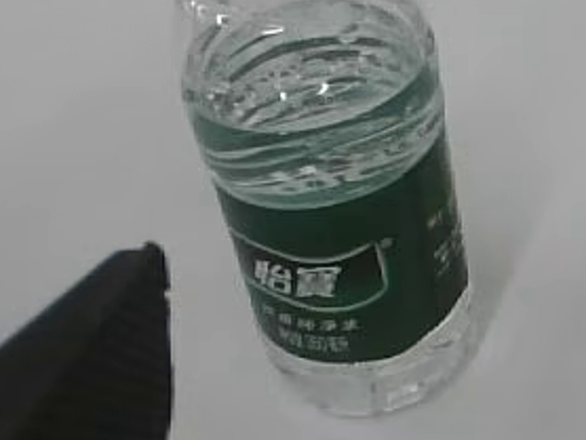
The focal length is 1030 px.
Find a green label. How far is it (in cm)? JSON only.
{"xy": [353, 278], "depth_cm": 24.3}
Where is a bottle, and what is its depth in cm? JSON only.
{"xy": [310, 74], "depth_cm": 21.9}
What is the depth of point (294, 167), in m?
0.225
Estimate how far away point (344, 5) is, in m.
0.221
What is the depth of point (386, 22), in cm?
22.6
